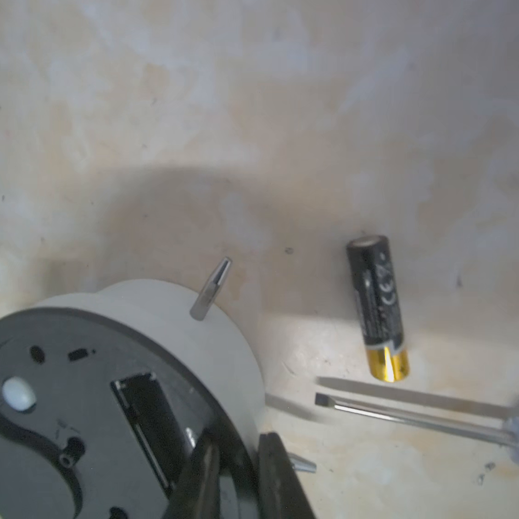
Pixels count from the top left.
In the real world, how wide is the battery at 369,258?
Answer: 14 millimetres
